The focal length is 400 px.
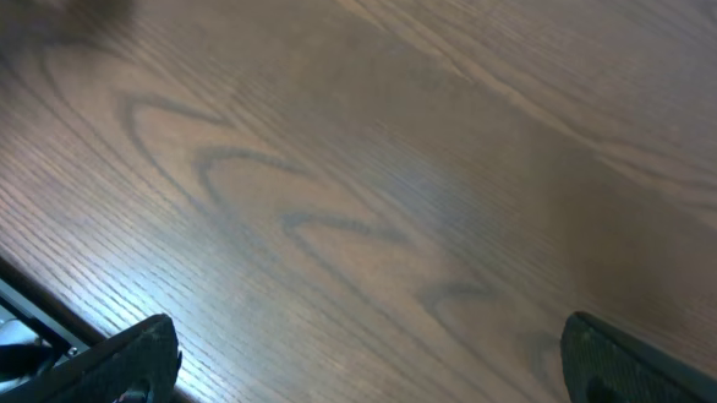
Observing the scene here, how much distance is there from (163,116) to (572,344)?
38.0cm

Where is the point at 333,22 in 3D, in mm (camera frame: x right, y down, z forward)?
(-26, -187, 414)

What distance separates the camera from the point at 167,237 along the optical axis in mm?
339

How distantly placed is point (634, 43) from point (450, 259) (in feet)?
1.09

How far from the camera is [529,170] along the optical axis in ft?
1.25

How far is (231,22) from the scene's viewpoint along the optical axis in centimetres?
40.6

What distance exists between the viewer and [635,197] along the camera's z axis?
0.38 meters

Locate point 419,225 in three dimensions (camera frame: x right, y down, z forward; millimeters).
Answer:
(55, 22, 356)

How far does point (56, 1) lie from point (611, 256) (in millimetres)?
594

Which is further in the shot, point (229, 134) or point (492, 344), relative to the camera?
point (229, 134)

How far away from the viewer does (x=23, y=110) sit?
1.192 ft

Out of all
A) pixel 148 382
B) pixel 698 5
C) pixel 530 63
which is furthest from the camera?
pixel 698 5

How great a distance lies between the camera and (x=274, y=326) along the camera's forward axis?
324 millimetres

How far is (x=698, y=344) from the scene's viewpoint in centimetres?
34.2

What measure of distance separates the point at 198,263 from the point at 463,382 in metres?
0.24

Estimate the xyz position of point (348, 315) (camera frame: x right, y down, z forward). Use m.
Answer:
(-0.008, 0.094, 0.330)

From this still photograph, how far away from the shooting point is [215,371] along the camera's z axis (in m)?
0.31

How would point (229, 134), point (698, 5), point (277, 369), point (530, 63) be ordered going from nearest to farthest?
point (277, 369)
point (229, 134)
point (530, 63)
point (698, 5)

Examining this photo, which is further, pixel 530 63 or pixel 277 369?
pixel 530 63

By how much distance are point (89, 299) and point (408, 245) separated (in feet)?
0.87

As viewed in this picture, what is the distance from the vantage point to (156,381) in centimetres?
8.7

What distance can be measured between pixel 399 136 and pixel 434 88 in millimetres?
66

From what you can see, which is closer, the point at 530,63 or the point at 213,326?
the point at 213,326
